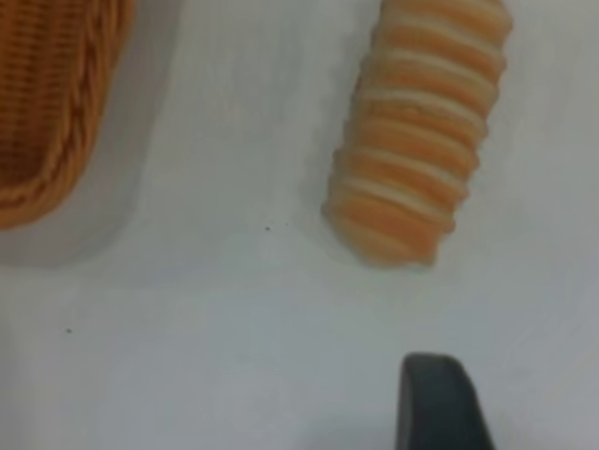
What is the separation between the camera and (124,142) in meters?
0.434

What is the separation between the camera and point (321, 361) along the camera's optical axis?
0.415 meters

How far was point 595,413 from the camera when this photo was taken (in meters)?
0.416

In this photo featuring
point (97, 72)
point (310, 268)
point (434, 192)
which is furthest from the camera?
point (310, 268)

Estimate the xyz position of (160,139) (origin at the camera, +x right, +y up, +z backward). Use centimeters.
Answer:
(-6.8, 4.2, -43.6)

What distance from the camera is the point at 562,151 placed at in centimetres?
44.2

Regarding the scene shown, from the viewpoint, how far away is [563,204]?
1.432 feet

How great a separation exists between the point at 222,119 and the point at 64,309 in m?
0.117

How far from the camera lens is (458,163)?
0.399 m

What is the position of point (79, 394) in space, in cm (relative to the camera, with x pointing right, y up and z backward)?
(-9.9, -7.7, -40.8)

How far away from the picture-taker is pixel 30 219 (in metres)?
0.333

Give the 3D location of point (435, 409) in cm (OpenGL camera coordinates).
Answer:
(1.6, -2.2, -11.3)

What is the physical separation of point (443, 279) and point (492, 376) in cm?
4.8

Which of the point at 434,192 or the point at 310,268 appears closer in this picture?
the point at 434,192

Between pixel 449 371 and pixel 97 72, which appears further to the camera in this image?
pixel 449 371

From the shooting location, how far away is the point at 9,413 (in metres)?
0.405

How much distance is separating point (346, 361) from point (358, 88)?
0.411ft

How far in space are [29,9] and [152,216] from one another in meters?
0.121

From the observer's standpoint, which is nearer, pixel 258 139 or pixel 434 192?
pixel 434 192

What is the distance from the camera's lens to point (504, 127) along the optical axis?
0.444 meters

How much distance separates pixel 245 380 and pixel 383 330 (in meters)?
0.067

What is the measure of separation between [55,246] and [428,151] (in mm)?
178

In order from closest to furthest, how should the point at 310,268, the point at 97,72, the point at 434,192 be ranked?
1. the point at 97,72
2. the point at 434,192
3. the point at 310,268
